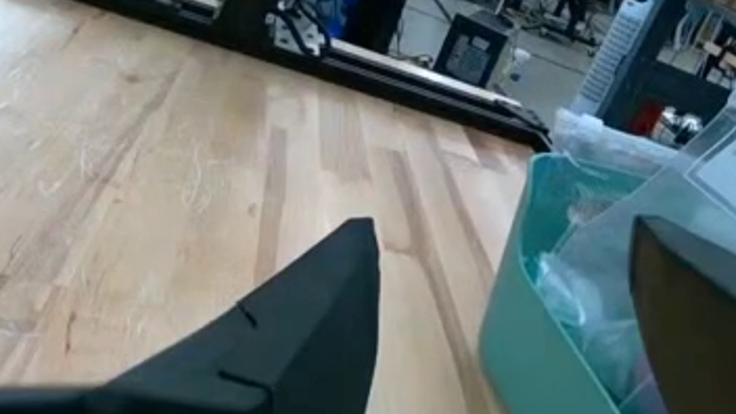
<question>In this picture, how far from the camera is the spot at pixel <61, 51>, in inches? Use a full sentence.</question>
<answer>Along the camera's viewing axis, the spot at pixel <61, 51> is 22.6 in out.</answer>
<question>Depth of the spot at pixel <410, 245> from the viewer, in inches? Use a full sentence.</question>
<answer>The depth of the spot at pixel <410, 245> is 19.7 in.</answer>
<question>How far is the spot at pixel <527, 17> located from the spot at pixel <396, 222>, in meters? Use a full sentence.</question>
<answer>The distance separating the spot at pixel <527, 17> and the spot at pixel <396, 222> is roughly 5.202 m.</answer>
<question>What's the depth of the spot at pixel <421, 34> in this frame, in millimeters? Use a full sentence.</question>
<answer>Seen from the camera, the spot at pixel <421, 34> lies at a depth of 4281 mm.</answer>
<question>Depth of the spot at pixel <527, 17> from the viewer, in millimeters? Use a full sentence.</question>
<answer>Seen from the camera, the spot at pixel <527, 17> lies at a depth of 5317 mm.</answer>
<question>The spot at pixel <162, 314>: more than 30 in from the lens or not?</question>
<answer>No</answer>
